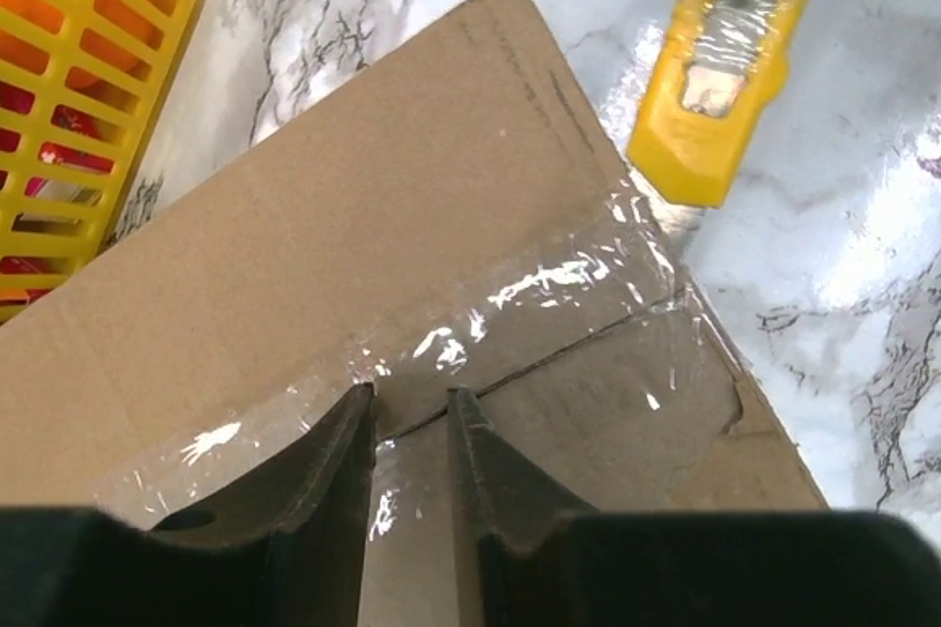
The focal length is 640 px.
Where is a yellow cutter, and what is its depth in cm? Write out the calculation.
Location: (722, 69)
Edge pixels: (671, 29), (785, 74)
Size in the image = sqrt((785 - 671)^2 + (74 - 29)^2) = 123 px
True size: about 2.3 cm
Depth = focal length * true size / size in the image = 640 * 2.3 / 123 = 12.0 cm
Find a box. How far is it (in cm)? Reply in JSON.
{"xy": [441, 231], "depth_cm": 14.8}
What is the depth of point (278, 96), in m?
0.27
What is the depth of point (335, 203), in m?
0.15
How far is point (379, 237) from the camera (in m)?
0.15
